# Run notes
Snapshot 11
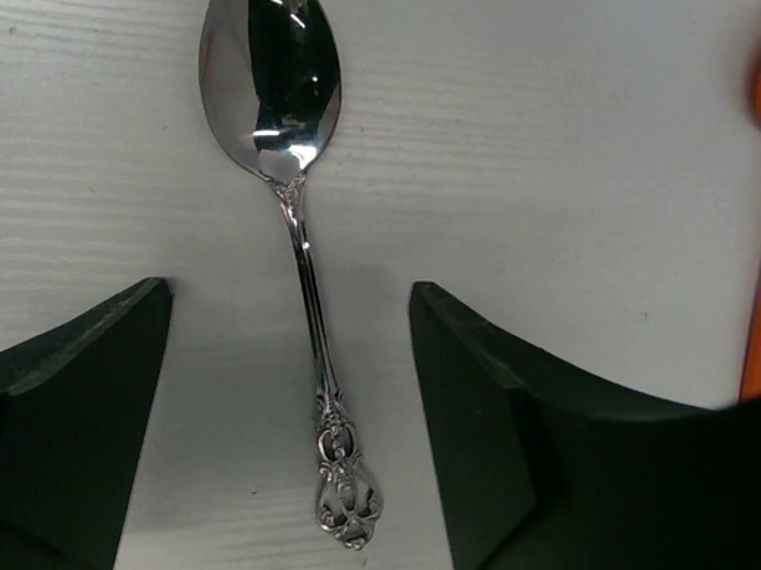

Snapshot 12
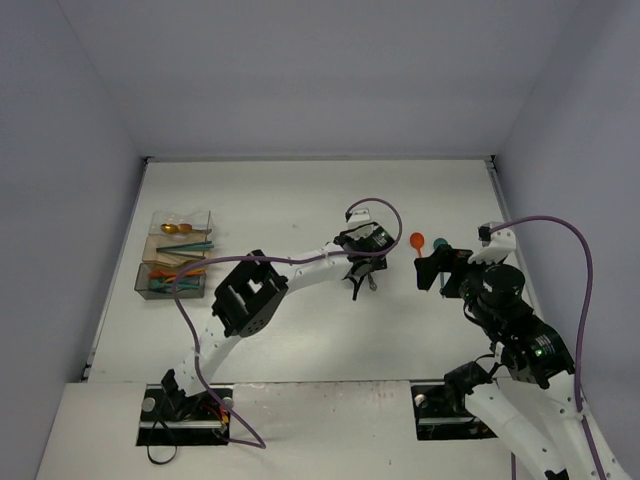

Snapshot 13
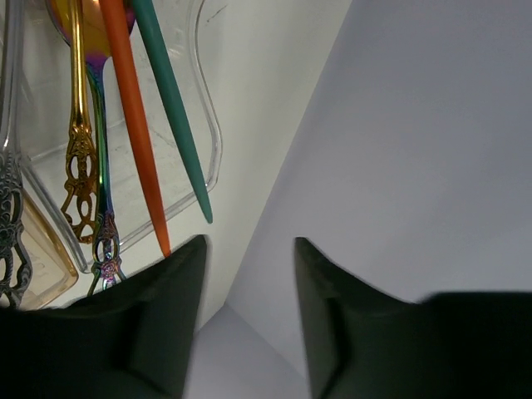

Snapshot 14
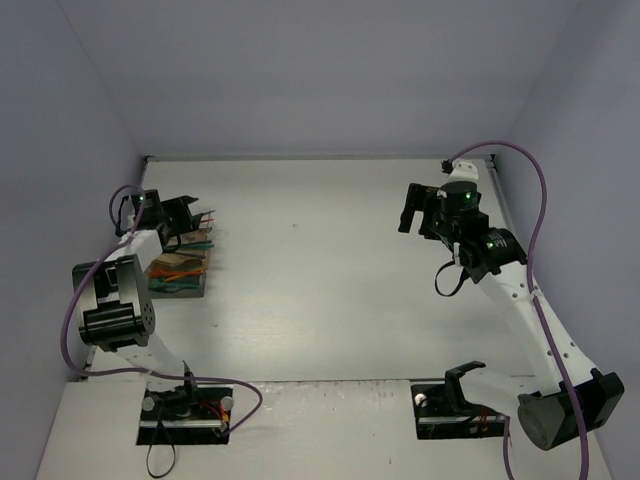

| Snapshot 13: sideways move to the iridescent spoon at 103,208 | left: 6.1 centimetres |
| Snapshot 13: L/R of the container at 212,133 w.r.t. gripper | left |
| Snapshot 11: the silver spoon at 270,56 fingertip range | 5.9 centimetres |
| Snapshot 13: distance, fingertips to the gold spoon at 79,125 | 8.4 centimetres |
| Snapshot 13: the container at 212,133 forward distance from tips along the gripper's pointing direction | 13.9 centimetres |
